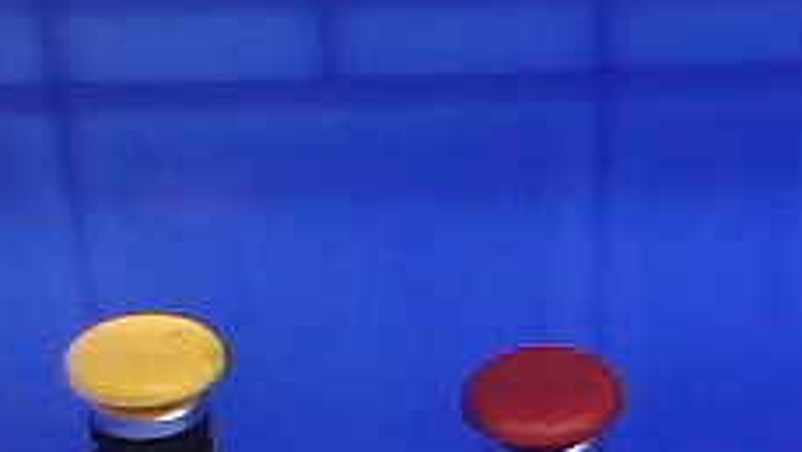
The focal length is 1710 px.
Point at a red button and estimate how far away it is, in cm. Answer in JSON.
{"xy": [537, 397], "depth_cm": 38.9}
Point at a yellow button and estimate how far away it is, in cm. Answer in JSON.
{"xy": [148, 362], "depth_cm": 40.4}
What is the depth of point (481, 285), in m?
0.449
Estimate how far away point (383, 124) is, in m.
0.429
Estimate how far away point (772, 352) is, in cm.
46.0
